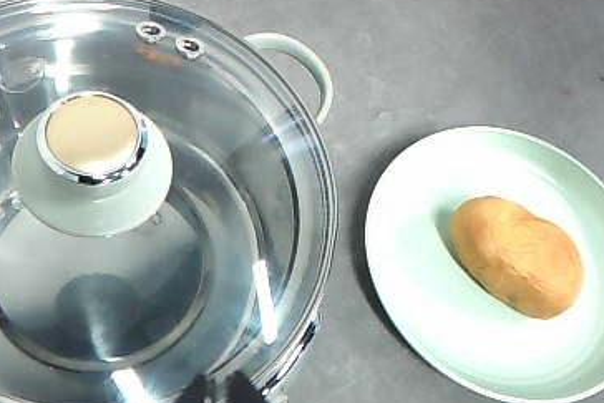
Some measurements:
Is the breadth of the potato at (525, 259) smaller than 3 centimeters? No
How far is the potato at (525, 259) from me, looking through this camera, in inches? 19.7
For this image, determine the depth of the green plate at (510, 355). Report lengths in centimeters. 51.8
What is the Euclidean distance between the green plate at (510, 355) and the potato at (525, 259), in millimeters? 70
